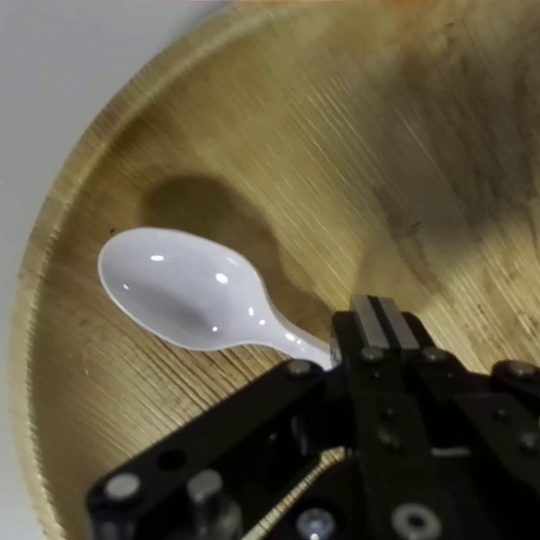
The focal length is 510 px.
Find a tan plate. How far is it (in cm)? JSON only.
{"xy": [457, 156], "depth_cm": 17.1}
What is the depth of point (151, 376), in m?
0.19
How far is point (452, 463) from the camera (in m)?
0.09
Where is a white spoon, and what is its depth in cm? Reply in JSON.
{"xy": [181, 282], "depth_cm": 17.3}
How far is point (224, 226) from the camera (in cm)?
17.8
